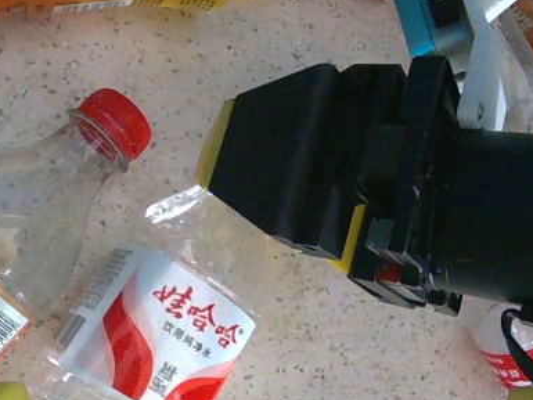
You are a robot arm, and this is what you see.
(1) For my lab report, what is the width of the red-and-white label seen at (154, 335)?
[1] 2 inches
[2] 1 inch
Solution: 1
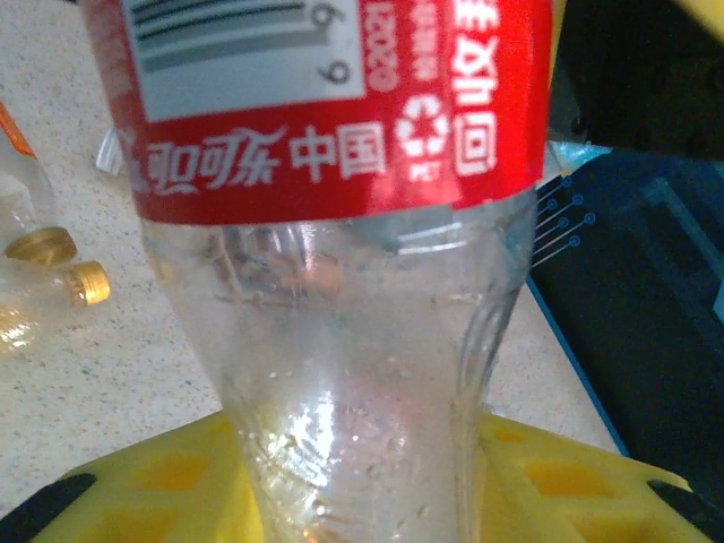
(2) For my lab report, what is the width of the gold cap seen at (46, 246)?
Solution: 1 inch.
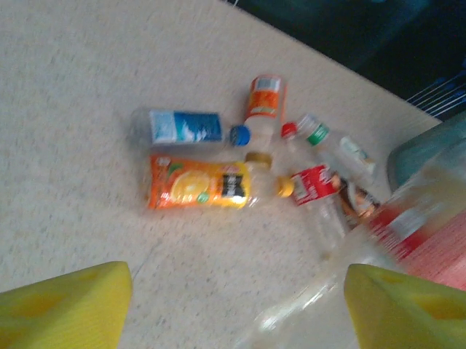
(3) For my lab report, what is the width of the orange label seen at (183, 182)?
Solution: 2 inches.
